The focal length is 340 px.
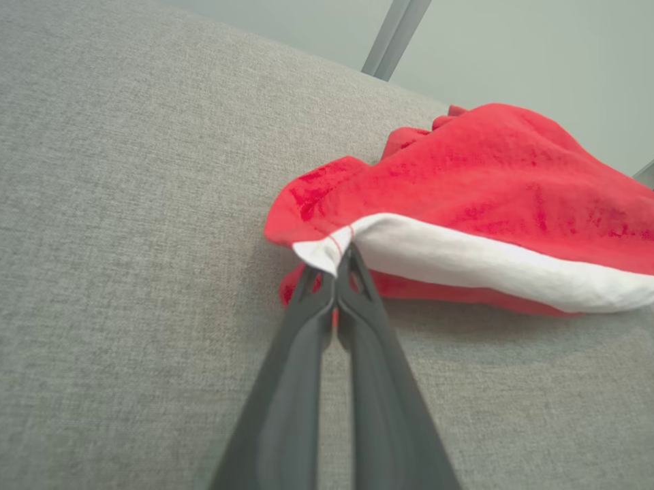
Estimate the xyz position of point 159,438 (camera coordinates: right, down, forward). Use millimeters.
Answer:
(-49, 57, 96)

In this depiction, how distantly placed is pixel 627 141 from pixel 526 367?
1.075m

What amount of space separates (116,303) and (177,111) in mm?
113

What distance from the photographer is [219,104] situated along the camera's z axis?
0.631 ft

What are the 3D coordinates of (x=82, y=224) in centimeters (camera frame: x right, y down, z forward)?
(-9.1, -0.8, 12.0)

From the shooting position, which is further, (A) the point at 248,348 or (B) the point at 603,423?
(B) the point at 603,423

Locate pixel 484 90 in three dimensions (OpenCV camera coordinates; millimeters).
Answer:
(342, -337, 701)

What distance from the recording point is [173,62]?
0.202 metres

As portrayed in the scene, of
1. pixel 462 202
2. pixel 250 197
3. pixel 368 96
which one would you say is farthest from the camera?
pixel 368 96

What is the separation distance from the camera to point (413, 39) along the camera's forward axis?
60.0 centimetres

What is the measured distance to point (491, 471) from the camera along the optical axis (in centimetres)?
12.9

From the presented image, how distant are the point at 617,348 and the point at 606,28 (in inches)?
29.94

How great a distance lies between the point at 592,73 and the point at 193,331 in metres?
0.957

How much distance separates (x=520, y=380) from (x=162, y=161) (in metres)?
0.198

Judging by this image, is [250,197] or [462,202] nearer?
[462,202]

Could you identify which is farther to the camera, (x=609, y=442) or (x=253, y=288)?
(x=609, y=442)

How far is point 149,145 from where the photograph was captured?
0.503 feet

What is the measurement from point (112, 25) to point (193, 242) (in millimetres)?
186

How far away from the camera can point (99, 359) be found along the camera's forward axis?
10.0 centimetres

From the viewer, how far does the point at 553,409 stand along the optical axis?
0.511ft

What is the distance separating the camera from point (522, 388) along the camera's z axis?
0.510 feet

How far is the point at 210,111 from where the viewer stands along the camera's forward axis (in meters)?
0.186

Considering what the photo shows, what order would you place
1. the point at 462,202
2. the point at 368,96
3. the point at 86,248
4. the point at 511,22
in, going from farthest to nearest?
1. the point at 511,22
2. the point at 368,96
3. the point at 462,202
4. the point at 86,248
